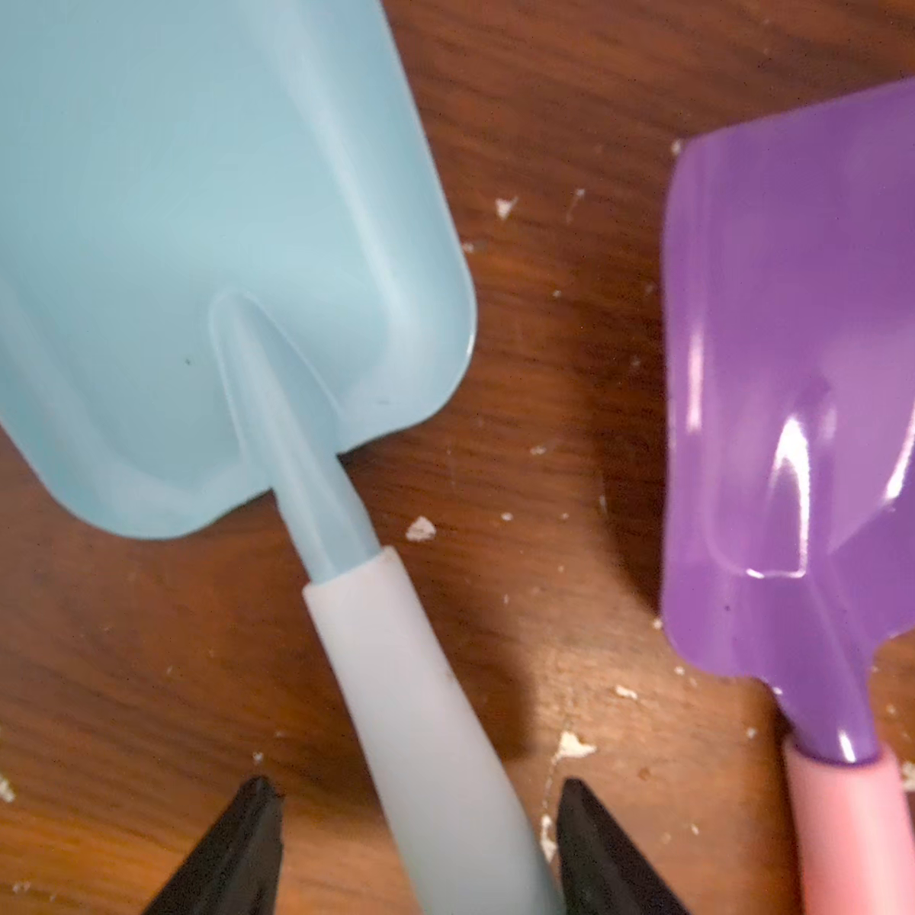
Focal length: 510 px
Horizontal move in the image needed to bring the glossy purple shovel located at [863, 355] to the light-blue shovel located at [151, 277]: left.
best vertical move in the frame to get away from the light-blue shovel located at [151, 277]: down
